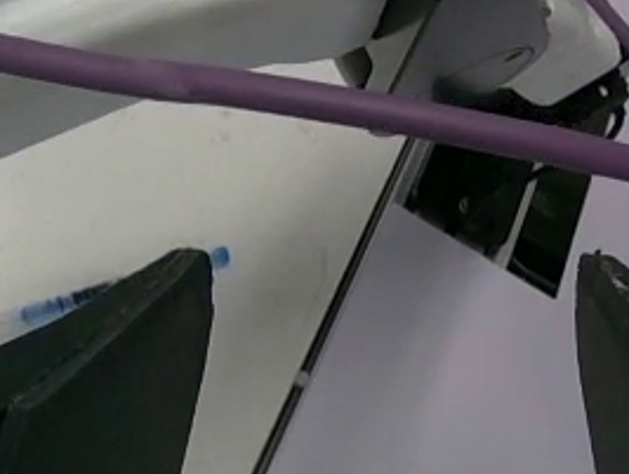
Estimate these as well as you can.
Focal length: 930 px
Would you say pixel (429,404) lies more than 400mm from where the camera is?
Yep
How far back from the lens is pixel (429,76)?
Approximately 239mm
In terms of distance from the camera, by what margin does pixel (392,277) exceed pixel (590,324)?
Approximately 429mm
Report the depth value at pixel (55,333).
Approximately 112mm
Report the depth value at pixel (557,154).
Approximately 180mm
Give me the depth of pixel (10,24).
Approximately 180mm
Estimate, in the real 3D scene, the distance from pixel (557,154) to pixel (429,76).
Approximately 67mm
